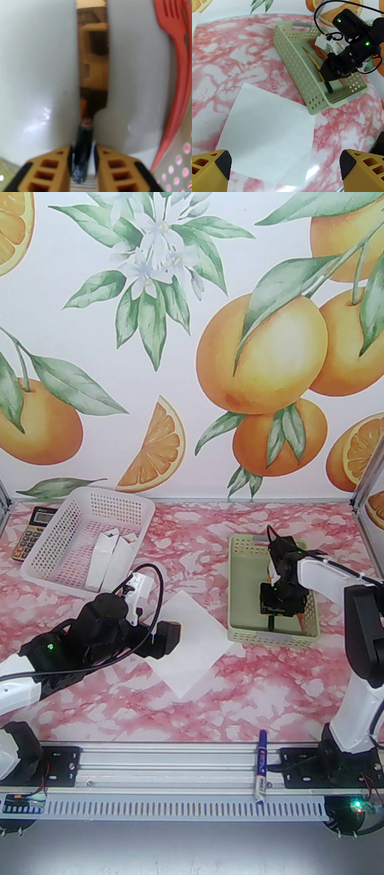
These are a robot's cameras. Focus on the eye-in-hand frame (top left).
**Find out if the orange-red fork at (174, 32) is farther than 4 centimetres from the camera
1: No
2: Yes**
2: Yes

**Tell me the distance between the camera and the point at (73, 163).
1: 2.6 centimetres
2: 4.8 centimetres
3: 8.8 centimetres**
3: 8.8 centimetres

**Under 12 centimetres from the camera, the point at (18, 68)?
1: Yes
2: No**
1: Yes

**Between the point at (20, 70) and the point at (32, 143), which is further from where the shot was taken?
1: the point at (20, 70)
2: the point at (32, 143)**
2: the point at (32, 143)

